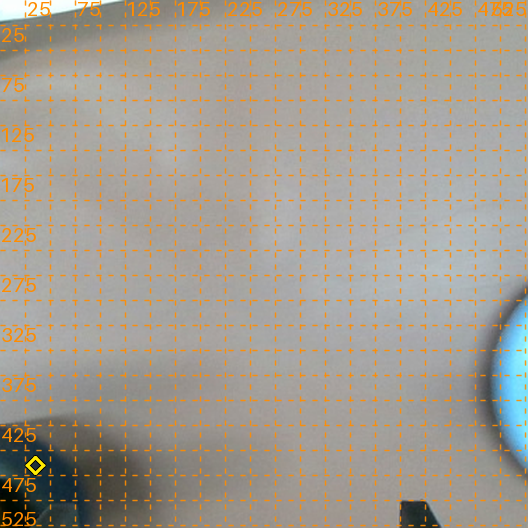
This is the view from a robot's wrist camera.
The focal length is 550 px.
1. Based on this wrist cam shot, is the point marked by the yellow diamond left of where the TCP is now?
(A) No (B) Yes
(B)
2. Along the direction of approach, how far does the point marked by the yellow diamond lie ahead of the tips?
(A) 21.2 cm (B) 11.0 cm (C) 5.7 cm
(A)
